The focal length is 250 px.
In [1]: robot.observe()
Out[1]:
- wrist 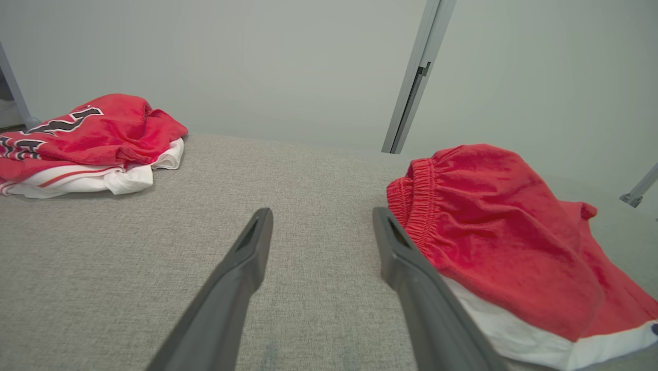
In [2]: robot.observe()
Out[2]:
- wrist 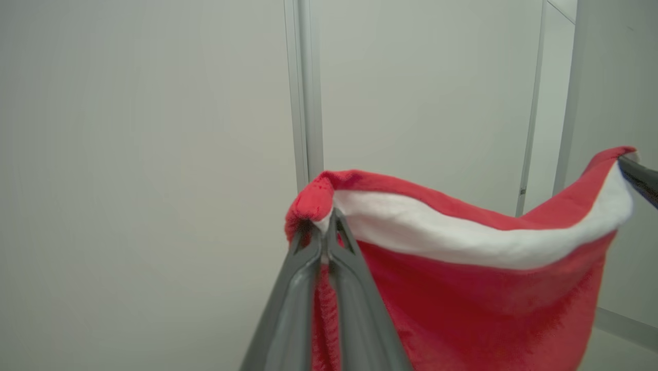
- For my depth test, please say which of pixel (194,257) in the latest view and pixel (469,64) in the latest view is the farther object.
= pixel (469,64) in the latest view
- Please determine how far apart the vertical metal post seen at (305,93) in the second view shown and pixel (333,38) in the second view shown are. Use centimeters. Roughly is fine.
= 13
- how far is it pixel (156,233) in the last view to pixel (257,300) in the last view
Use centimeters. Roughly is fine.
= 23
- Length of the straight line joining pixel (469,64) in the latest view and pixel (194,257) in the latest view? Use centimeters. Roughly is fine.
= 84
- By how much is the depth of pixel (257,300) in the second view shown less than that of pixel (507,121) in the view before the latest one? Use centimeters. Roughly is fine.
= 22
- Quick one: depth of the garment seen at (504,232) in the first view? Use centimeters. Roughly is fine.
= 19
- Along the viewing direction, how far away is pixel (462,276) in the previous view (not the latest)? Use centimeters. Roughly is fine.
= 17
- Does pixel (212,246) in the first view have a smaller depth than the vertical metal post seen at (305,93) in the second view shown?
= Yes
